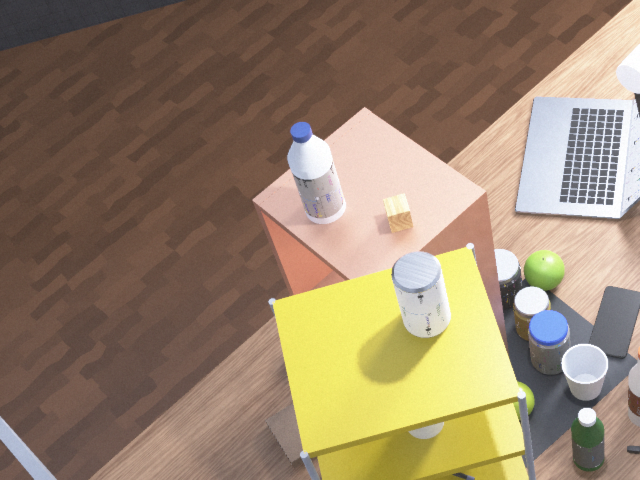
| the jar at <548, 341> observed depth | 2.21 m |
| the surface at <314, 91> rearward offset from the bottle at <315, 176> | 2.29 m |
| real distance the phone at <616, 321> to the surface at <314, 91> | 1.95 m |
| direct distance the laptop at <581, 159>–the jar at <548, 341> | 0.54 m |
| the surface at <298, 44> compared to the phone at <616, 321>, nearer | the phone at <616, 321> |
